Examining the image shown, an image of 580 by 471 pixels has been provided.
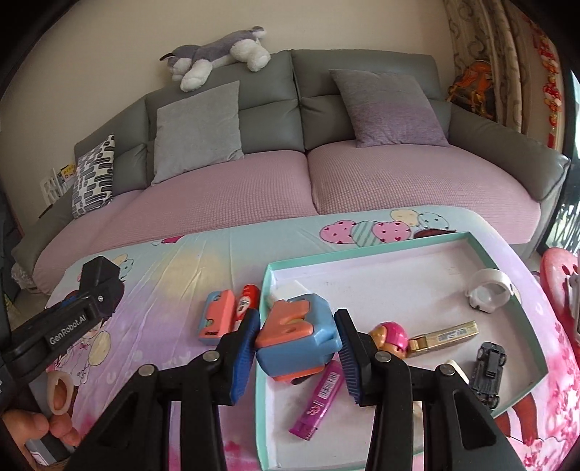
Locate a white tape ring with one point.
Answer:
[489, 294]

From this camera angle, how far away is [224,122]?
0.719m

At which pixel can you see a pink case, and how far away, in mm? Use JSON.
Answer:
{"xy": [218, 319], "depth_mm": 237}

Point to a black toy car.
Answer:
(489, 366)

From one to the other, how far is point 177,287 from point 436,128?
0.985 m

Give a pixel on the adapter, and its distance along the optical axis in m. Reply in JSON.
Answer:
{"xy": [103, 283], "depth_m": 0.139}

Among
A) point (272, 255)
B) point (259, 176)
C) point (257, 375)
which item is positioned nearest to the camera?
point (257, 375)

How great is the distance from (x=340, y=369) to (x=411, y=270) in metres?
0.156

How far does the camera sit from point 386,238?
31.5 cm

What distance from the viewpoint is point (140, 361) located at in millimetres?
217

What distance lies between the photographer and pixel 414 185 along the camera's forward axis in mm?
444

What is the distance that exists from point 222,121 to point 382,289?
0.822 metres

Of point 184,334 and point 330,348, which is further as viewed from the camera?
point 184,334

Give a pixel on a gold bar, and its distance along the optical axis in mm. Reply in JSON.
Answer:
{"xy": [446, 335], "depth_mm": 167}

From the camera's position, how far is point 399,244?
26.1 centimetres

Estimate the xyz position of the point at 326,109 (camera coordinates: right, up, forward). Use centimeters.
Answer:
(13.4, 60.1, 76.4)

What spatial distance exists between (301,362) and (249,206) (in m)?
0.426

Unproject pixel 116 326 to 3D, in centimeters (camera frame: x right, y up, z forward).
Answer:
(-28.1, -11.1, 25.7)

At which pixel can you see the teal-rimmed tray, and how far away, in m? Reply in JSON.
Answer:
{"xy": [363, 254], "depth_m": 0.268}

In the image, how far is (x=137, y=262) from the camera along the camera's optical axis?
0.371m

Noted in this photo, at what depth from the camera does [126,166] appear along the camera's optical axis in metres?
0.850

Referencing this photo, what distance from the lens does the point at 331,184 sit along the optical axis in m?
0.517

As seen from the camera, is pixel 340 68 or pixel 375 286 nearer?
pixel 375 286
